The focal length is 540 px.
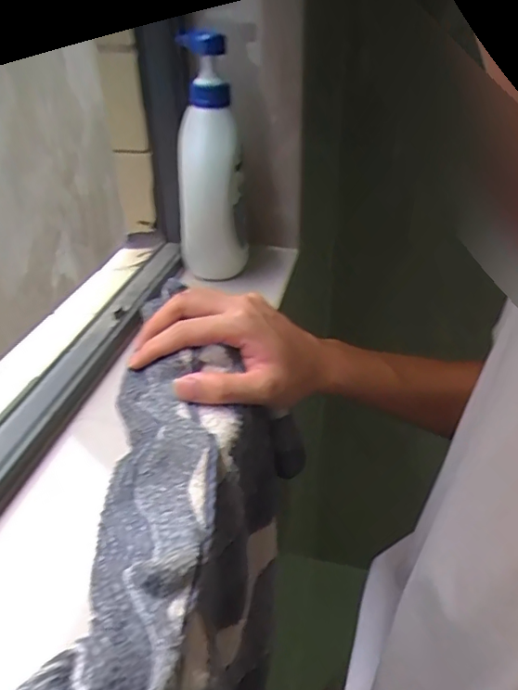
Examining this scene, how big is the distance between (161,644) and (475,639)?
0.16 meters

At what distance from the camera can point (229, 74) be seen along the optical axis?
460mm

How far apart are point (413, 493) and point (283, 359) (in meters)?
0.27

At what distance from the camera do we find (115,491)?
30.0cm

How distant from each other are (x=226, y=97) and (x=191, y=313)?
203 millimetres

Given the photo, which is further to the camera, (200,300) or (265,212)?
(265,212)

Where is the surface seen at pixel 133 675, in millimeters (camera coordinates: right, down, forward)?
(-51, 134, 217)

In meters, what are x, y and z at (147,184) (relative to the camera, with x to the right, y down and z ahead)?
(-0.128, -0.185, 0.616)

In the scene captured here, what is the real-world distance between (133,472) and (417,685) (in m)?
0.21

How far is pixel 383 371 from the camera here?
1.456 ft

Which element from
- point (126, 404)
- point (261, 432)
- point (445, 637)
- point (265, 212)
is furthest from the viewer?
point (265, 212)

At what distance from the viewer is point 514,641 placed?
0.772ft

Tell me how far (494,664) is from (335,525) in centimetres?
29.6

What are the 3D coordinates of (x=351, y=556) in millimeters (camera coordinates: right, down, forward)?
(95, 217, 550)

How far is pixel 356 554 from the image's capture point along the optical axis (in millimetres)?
552

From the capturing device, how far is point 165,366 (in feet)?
1.27

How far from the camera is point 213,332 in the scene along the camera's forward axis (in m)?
0.39

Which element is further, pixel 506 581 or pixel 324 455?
pixel 324 455

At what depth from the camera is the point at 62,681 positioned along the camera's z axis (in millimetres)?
220

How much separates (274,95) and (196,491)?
15.87 inches

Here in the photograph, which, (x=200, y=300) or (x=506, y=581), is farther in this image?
(x=200, y=300)

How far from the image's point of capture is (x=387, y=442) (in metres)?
0.56

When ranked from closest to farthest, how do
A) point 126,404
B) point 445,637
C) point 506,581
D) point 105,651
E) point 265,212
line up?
point 105,651 → point 506,581 → point 445,637 → point 126,404 → point 265,212
